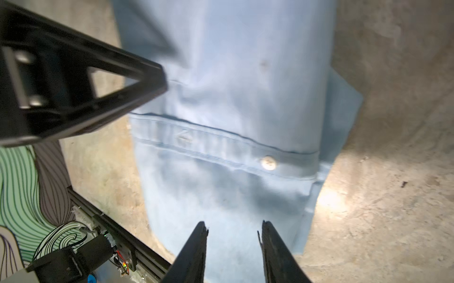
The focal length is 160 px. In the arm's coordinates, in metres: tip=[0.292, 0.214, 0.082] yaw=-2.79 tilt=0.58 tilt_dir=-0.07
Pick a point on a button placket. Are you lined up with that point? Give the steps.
Button placket: at (268, 163)
Spot straight below the gripper: (263, 187)
Gap right in the image ≈ 0.003 m
Gap up in the image ≈ 0.023 m
Image right, in the arm's axes = (cos(yaw), sin(yaw)) = (cos(-2.79), sin(-2.79)) = (-0.939, -0.344)
Image up, in the arm's axes = (-sin(yaw), cos(yaw)) = (0.344, -0.939)
Move = gap right * image right + gap up * image up = 0.003 * (-0.939, -0.344) + 0.023 * (0.344, -0.939) = (0.005, -0.023) m
Goal = tip + move = (0.292, 0.214) + (0.005, -0.023) = (0.297, 0.191) m
Length of the move = sqrt(0.005^2 + (-0.023)^2) = 0.024 m
Lined up (within 0.02 m)? 0.024 >= 0.02, so no
